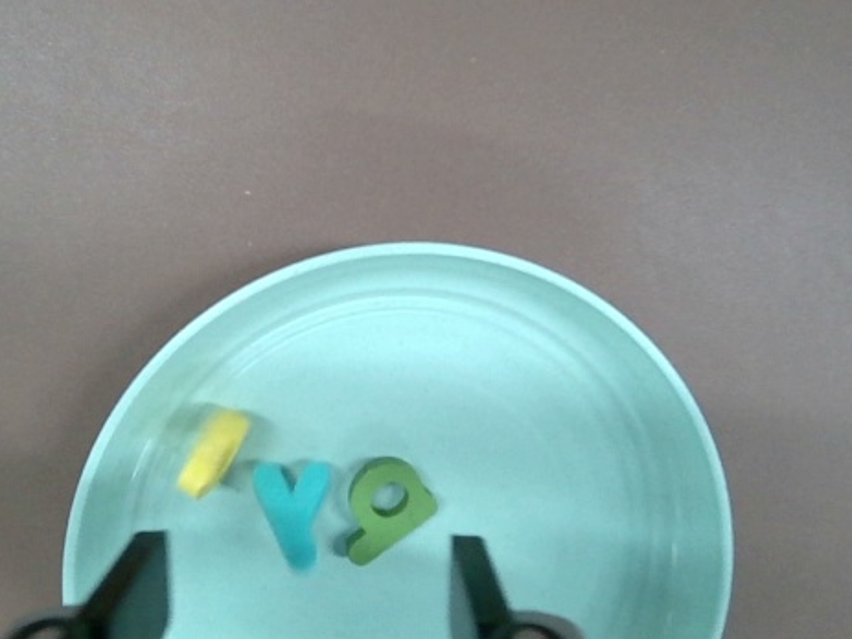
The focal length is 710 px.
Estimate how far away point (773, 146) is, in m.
0.235
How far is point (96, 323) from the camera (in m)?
0.221
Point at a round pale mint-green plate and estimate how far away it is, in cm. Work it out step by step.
Location: (468, 363)
Endpoints: (64, 597), (691, 399)
Size in the image = √((691 − 64)² + (597 − 399)²) = 658 px
Real size ≈ 19.2 cm
Depth = focal length × real size / size in the image = 710 × 19.2 / 658 = 20.7 cm
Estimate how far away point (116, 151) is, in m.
0.217
